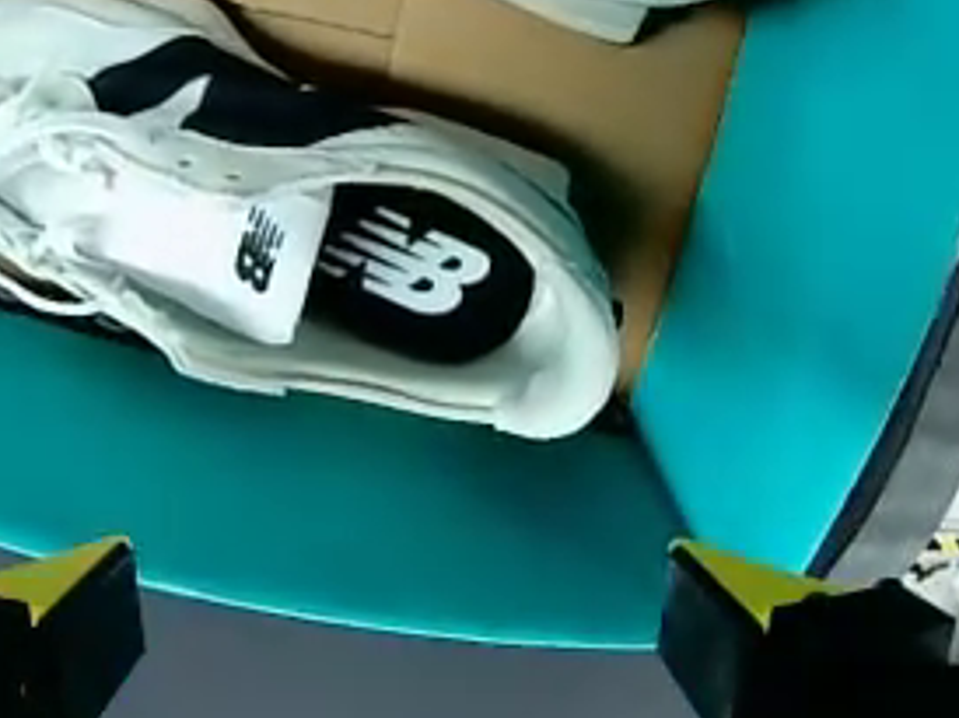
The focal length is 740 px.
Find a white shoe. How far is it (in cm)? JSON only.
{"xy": [92, 141], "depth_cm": 19.0}
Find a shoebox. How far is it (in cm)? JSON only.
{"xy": [778, 159], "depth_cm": 23.6}
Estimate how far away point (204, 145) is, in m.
0.196
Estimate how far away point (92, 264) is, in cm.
20.9
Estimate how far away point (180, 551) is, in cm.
18.6
